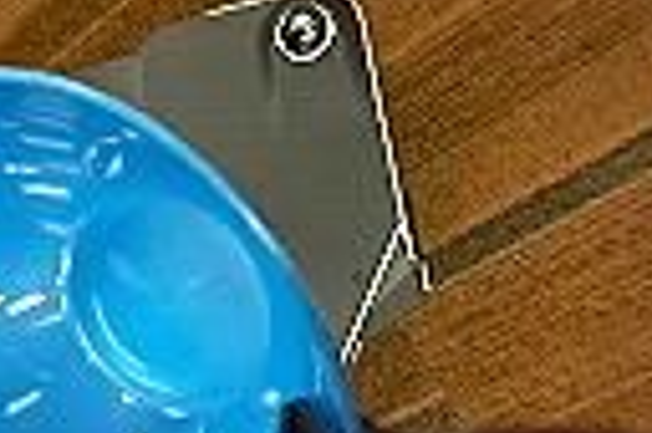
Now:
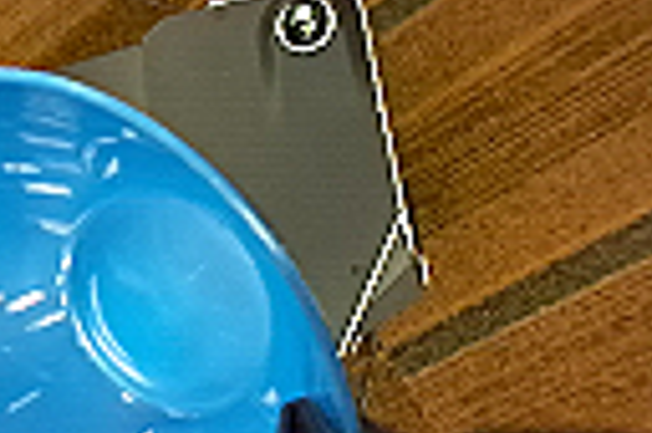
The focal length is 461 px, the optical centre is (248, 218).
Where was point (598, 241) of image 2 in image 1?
[583, 167]
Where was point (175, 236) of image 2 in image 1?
moved
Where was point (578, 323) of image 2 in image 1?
[563, 248]
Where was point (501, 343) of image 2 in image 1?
[488, 271]
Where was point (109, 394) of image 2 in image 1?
moved
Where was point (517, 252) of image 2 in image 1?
[503, 180]
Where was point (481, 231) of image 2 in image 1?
[468, 161]
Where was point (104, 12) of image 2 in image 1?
out of view
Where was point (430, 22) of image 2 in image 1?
out of view
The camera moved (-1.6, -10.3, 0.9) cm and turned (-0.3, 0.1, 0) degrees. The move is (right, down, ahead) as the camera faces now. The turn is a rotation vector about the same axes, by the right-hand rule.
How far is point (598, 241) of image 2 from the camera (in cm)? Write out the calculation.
Match in image 1: (583, 167)
Lens distortion: small
Corrected for the turn = (583, 167) rotated by (0.3, -0.1, 0) degrees = (582, 165)
Shift in y = 165 - 241 = -76 px
Pixels from centre = 165 - 218 = -53 px
Depth = (focal length * move down - pixels from centre * move ahead) / shift = (461 * (-10.3) - (-53) * 0.9) / (-76) = (-4748.3 - (-47.7)) / (-76) = -4700.6 / (-76) = 61.9 cm
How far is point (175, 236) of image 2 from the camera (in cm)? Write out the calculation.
Match in image 1: it moved, so can't triangulate
Depth by eye ~ 16.4 cm
